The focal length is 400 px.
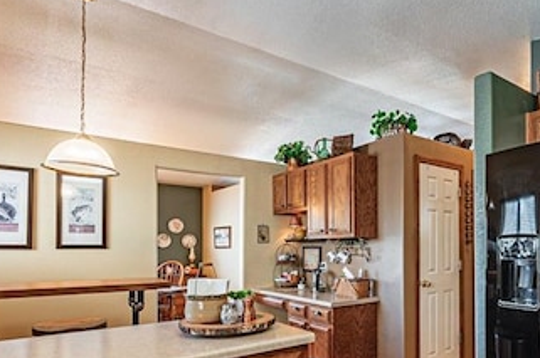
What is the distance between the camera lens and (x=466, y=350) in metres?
3.83

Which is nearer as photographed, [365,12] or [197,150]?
[365,12]

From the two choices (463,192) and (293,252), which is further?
(293,252)

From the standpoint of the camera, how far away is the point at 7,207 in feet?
15.5

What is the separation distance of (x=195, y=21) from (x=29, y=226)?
10.4 feet

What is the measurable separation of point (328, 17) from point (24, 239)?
3925 mm

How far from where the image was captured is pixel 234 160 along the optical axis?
5.96 m

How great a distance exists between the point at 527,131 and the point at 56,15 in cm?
343

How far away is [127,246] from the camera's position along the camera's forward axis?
519 centimetres

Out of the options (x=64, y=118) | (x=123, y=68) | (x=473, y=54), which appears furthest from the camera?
(x=64, y=118)

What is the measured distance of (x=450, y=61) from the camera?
3.04 metres

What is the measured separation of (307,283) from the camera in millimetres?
5128

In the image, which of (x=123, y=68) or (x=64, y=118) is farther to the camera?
(x=64, y=118)

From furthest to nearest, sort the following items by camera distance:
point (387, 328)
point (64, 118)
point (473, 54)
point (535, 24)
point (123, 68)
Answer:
point (64, 118)
point (123, 68)
point (387, 328)
point (473, 54)
point (535, 24)

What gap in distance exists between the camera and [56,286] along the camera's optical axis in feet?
9.90

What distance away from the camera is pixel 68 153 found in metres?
2.97

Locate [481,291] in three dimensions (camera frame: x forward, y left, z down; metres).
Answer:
(2.15, -1.31, 0.69)

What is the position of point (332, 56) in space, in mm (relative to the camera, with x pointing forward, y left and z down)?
(3143, -520, -914)

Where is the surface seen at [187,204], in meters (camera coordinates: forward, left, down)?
(8.24, 1.46, 0.57)

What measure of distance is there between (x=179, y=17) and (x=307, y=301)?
104 inches

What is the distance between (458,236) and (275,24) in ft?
9.19

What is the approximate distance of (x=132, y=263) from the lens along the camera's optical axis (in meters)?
5.19

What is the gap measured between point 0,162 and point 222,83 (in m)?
2.38
